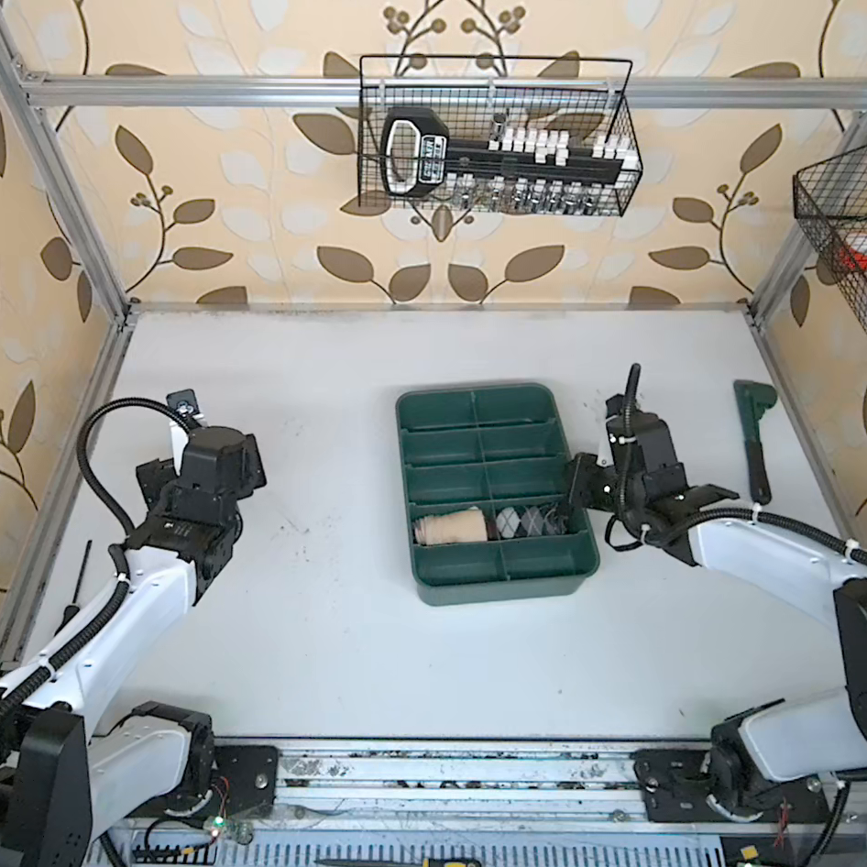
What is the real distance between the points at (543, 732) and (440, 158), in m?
0.707
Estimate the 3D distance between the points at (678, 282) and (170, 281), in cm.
91.8
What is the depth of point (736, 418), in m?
1.073
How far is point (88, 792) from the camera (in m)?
0.443
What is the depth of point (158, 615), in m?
0.551
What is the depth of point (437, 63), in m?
0.922
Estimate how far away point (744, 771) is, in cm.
65.3
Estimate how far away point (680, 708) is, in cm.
80.4
